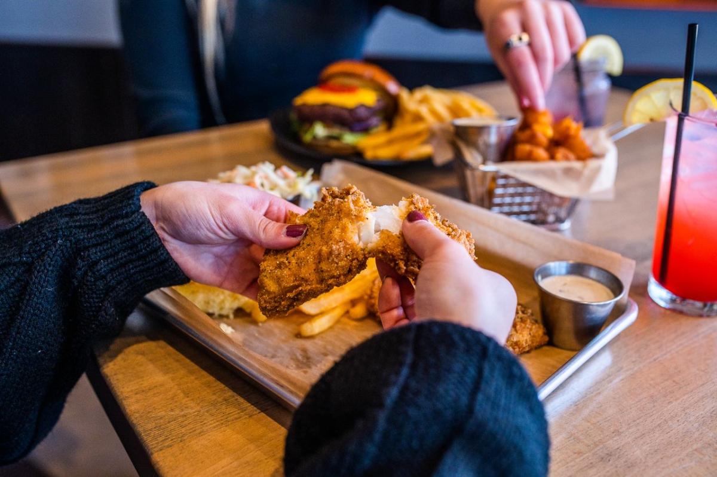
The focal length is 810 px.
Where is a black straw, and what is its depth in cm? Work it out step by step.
Position in the image: (679, 146)
Edge pixels: (662, 283), (694, 23)
Span in the image = sqrt((694 - 662)**2 + (283 - 23)**2) = 262 px
Real span ~ 17.9 cm
Distance = focal length * real span / span in the image = 810 * 17.9 / 262 = 55.3 cm
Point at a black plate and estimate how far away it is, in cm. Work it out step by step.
Position in the image: (315, 155)
Edge pixels: (272, 129), (429, 159)
Span in the image = sqrt((429 - 272)**2 + (159 - 129)**2) = 160 px
Real span ~ 17.7 cm
Distance = focal length * real span / span in the image = 810 * 17.7 / 160 = 89.6 cm
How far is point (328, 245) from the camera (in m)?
0.507
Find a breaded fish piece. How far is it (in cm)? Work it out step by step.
Position in the image: (343, 247)
Edge pixels: (259, 282), (434, 211)
Span in the image = sqrt((434 - 259)**2 + (282 - 211)**2) = 189 px
Real span ~ 12.0 cm
Distance = focal length * real span / span in the image = 810 * 12.0 / 189 = 51.4 cm
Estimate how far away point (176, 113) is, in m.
1.016
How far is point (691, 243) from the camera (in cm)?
57.9
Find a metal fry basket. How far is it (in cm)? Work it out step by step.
Position in the image: (499, 183)
Edge pixels: (453, 125), (562, 229)
Span in the image = sqrt((562 - 453)**2 + (229 - 125)**2) = 151 px
Real span ~ 13.4 cm
Distance = focal length * real span / span in the image = 810 * 13.4 / 151 = 71.9 cm
